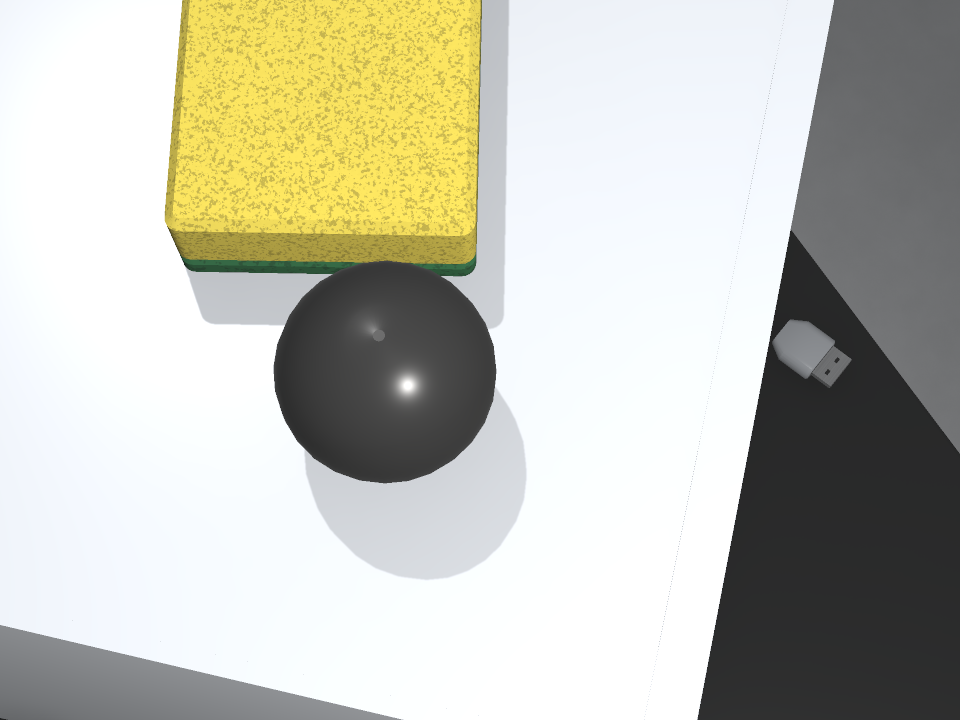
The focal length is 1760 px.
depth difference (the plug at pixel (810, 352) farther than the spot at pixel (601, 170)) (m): 0.299
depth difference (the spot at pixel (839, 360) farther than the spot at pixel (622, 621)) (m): 0.331
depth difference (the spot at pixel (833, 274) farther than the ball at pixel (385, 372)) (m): 1.041
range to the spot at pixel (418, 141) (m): 0.350
